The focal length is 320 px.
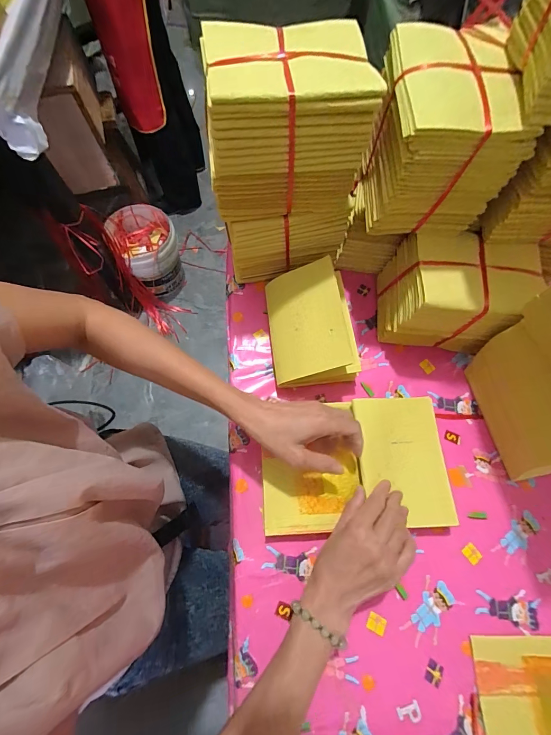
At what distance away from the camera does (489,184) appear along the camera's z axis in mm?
335

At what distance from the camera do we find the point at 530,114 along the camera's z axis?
0.905 ft

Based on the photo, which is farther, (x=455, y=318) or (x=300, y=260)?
(x=300, y=260)

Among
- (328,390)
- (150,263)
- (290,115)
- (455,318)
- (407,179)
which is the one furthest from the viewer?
(150,263)

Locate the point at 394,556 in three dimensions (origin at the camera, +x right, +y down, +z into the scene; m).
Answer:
(0.122, 0.194, 0.339)

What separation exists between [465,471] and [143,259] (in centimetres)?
112.1

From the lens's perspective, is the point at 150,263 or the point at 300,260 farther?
the point at 150,263

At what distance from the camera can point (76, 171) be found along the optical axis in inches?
39.68

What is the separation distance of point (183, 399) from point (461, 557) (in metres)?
1.017

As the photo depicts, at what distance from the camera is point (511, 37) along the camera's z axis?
0.309 m

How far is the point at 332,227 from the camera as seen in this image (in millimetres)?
437

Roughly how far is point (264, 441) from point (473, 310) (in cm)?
29.2

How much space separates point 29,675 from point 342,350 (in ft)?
1.220

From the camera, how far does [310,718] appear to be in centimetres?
35.7

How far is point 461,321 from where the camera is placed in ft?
1.358

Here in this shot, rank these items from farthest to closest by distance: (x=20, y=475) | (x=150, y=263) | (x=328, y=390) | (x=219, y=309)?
(x=219, y=309) > (x=150, y=263) > (x=328, y=390) > (x=20, y=475)

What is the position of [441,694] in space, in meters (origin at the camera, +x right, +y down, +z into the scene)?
(0.180, 0.356, 0.364)

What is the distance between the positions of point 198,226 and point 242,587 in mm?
1434

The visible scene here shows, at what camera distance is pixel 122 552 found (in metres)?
0.303

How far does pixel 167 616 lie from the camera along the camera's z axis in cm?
50.1

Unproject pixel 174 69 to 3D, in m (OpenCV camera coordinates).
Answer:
(-0.406, -1.191, 1.253)

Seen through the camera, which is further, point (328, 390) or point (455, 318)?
point (328, 390)

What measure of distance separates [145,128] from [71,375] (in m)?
0.960
